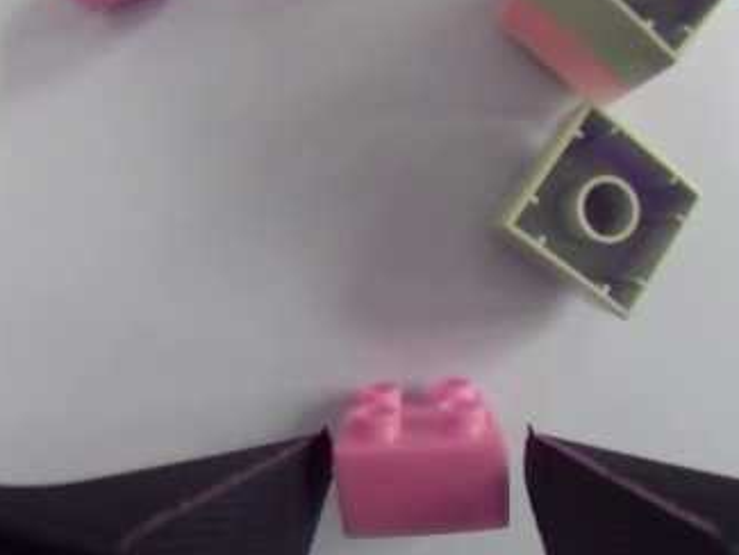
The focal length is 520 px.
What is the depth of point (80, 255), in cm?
11.1
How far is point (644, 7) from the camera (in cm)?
7.4
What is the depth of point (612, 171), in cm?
9.7
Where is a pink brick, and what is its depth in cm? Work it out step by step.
Position in the image: (419, 451)
Opposite edges: (335, 462), (505, 452)
Apparent size = √((505 − 335)² + (462 − 452)²) = 170 px
Actual size ≈ 3.1 cm
Depth = focal length × actual size ÷ apparent size = 520 × 3.1 ÷ 170 = 9.5 cm
